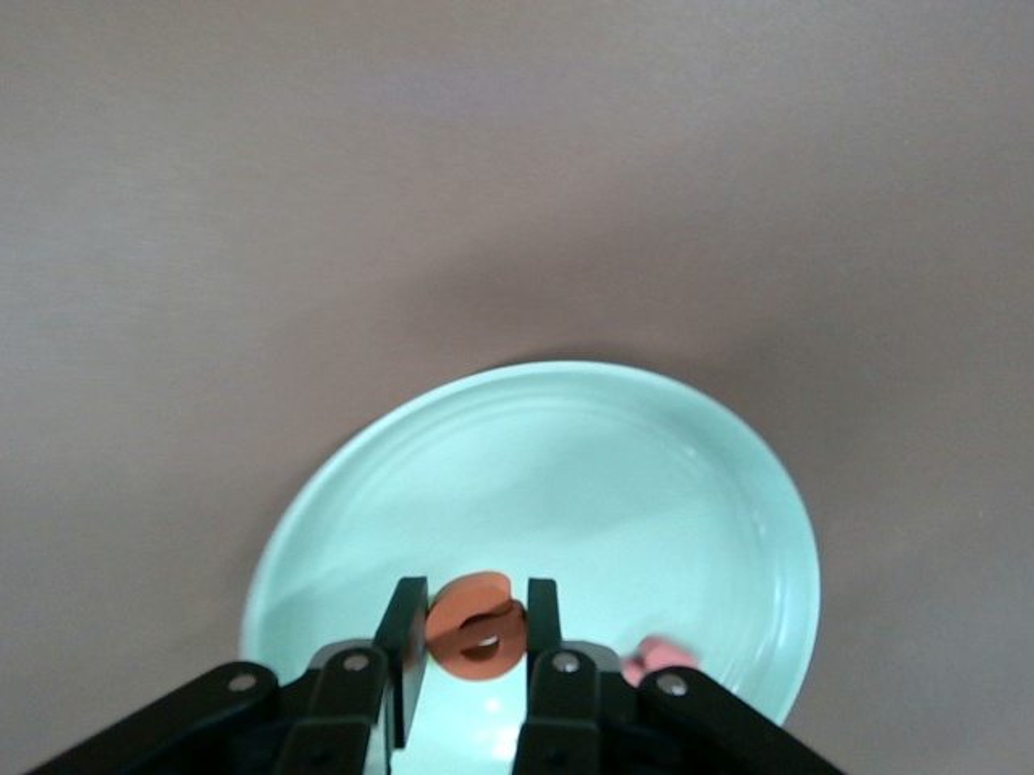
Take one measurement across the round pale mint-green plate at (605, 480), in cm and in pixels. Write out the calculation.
Physical span ≈ 17.8 cm
Edges: (289, 509), (814, 552)
Apparent span = sqrt((814 - 289)^2 + (552 - 509)^2) = 527 px
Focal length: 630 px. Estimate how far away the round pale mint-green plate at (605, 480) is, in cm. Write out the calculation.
Depth = focal length * physical span / apparent span = 630 * 17.8 / 527 = 21.3 cm
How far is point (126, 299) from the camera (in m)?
0.194
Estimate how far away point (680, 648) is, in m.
0.241
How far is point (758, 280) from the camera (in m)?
0.223
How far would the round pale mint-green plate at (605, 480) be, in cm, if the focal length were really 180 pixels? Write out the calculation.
Depth = focal length * physical span / apparent span = 180 * 17.8 / 527 = 6.1 cm
